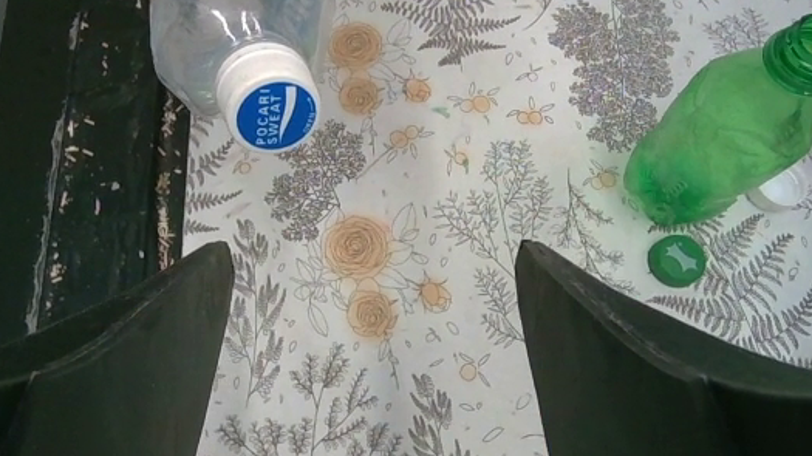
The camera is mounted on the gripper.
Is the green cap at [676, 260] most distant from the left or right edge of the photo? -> left
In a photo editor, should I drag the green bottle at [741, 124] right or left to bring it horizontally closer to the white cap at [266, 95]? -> left
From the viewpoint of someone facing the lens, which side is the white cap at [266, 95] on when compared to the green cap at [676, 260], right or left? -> right
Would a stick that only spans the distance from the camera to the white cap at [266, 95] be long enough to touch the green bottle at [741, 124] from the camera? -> no
